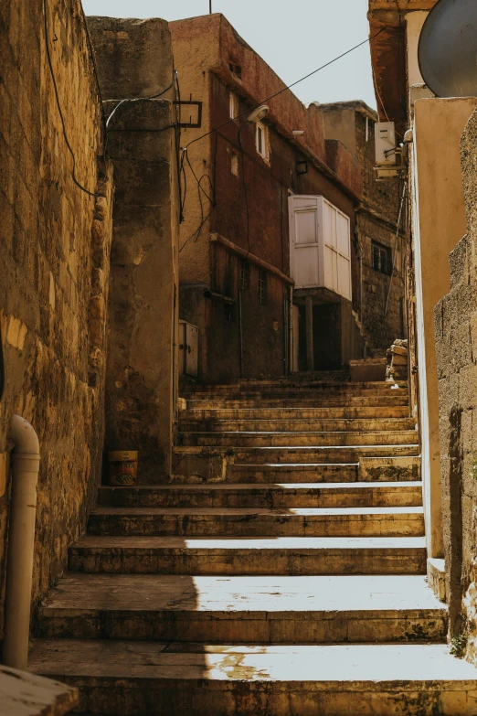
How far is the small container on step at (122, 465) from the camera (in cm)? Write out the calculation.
Edge pixels: (122, 450), (122, 485)
Real size ≈ 31.1 cm
Size in the image = 485 − 450 = 35 px
Focal length ≈ 830 px
Depth = focal length × real size / size in the image = 830 × 31.1 / 35 = 737.5 cm
